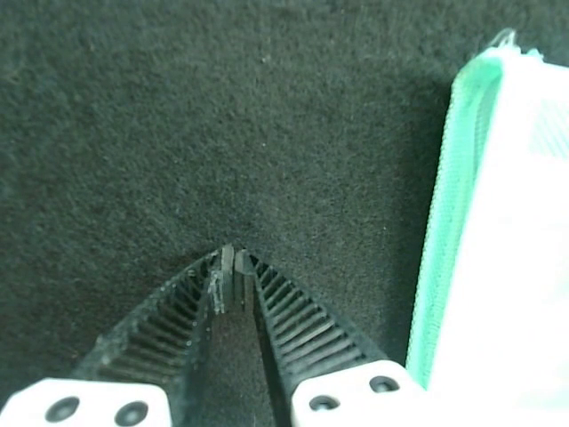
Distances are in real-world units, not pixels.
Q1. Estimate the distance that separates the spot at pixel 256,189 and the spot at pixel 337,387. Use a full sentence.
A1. A straight line from the spot at pixel 256,189 to the spot at pixel 337,387 would be 9.0cm long.

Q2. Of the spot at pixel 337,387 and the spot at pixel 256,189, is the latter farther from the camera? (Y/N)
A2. Y

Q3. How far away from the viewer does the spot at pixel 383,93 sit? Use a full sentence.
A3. The z-distance from the camera to the spot at pixel 383,93 is 14.9cm.

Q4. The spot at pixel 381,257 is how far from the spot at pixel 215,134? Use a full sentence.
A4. A string stretched from the spot at pixel 215,134 to the spot at pixel 381,257 would measure 8.2cm.

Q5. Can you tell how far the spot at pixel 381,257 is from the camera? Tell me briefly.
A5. The spot at pixel 381,257 is at a depth of 16.5cm.

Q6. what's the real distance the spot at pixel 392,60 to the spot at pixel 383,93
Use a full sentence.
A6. Between the spot at pixel 392,60 and the spot at pixel 383,93, the distance is 1.2cm.

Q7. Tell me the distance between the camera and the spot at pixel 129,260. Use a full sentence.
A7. The camera is separated from the spot at pixel 129,260 by 15.7cm.

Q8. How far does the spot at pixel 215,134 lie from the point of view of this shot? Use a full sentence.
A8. The range from the camera to the spot at pixel 215,134 is 15.0cm.

